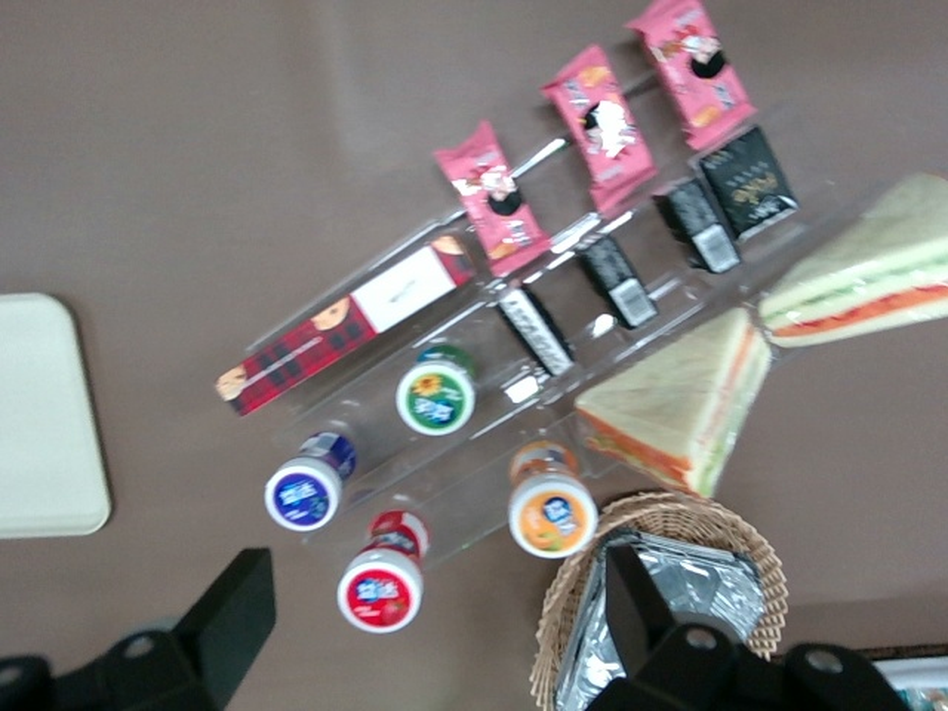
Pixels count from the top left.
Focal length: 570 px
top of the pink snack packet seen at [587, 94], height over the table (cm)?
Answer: 6.8cm
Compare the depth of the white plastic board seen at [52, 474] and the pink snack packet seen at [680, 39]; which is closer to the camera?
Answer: The pink snack packet
